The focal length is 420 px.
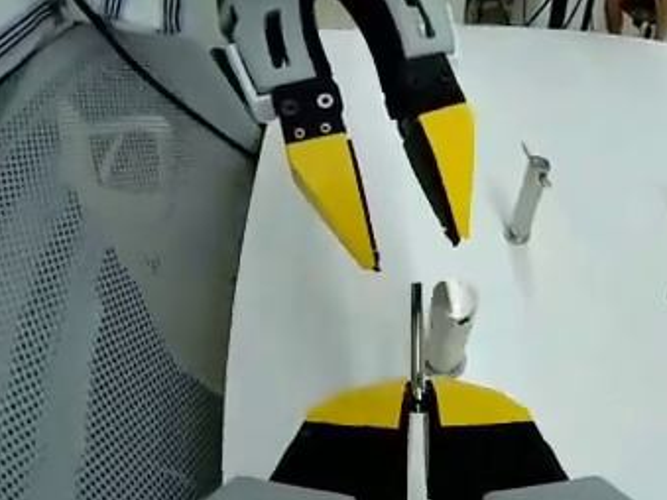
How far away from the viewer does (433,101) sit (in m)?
0.14

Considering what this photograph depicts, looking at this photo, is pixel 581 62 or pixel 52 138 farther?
pixel 581 62

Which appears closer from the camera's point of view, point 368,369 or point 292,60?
point 292,60

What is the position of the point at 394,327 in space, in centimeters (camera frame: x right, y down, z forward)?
(3.3, 4.4, 22.8)

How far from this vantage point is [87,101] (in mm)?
214

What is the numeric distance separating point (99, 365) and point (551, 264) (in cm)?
26.8

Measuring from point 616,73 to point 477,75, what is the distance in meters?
0.20

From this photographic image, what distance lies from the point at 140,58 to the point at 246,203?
0.465 ft

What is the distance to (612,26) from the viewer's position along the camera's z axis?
1565 millimetres

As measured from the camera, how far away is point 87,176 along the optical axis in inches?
8.28

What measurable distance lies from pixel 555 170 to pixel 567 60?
0.24 metres

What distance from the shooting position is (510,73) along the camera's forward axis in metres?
0.40

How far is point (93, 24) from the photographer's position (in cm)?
20.0

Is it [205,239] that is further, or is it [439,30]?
[205,239]

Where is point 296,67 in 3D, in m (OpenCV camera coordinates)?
(-0.014, -0.062, 0.134)

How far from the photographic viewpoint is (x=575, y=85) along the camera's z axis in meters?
0.38

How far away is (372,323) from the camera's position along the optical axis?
23.1 centimetres

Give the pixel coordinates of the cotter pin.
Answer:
(416,323)
